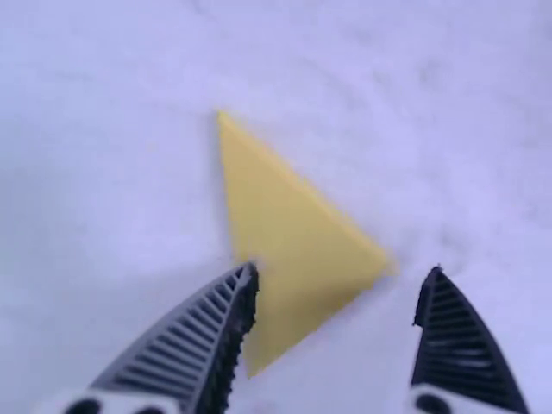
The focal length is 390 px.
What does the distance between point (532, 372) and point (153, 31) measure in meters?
0.199

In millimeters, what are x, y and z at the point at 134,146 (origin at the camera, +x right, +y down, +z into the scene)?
(-41, -18, 114)

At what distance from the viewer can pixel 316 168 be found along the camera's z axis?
121mm

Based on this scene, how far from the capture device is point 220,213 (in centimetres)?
12.6

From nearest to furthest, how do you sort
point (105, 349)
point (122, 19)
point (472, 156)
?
1. point (122, 19)
2. point (472, 156)
3. point (105, 349)

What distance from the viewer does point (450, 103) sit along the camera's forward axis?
115 mm

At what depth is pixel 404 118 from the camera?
0.380 ft

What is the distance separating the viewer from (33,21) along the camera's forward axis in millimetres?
98

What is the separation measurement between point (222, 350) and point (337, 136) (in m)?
0.068

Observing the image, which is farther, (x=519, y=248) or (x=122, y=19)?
(x=519, y=248)

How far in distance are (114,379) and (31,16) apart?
89mm

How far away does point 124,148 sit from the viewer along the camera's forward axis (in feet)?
0.375

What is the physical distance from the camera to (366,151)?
0.392 ft

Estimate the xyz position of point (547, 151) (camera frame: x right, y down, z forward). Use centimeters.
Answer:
(8.6, -1.8, 12.3)

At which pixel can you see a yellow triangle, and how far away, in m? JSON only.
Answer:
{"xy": [288, 247], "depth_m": 0.120}

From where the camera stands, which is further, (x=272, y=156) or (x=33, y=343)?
(x=33, y=343)

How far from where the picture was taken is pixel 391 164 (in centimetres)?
12.2

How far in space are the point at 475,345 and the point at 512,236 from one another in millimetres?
64
